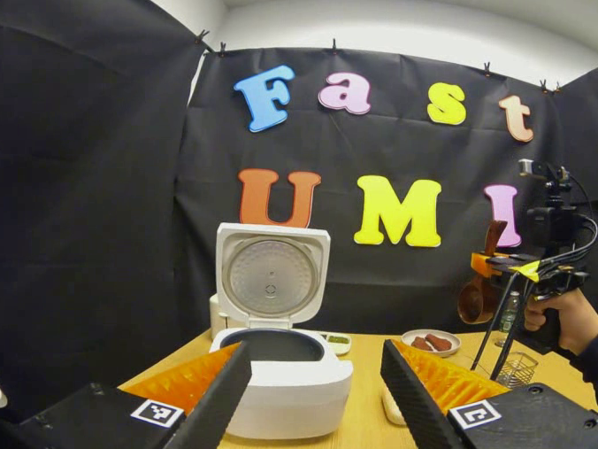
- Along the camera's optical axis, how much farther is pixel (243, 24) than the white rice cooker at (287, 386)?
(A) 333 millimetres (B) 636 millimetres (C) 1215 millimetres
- C
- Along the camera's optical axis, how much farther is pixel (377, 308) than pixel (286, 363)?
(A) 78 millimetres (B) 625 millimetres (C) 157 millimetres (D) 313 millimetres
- B
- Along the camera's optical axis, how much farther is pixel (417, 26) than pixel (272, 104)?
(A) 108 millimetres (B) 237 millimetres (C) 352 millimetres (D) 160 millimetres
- B
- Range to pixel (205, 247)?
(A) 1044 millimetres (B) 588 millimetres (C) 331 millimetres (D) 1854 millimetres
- A
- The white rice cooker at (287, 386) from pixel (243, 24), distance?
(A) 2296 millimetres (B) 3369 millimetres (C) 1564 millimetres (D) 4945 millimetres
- A
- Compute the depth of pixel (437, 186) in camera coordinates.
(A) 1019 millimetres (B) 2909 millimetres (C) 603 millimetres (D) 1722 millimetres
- A
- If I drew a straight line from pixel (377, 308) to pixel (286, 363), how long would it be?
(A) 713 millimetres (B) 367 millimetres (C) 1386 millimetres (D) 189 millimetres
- A
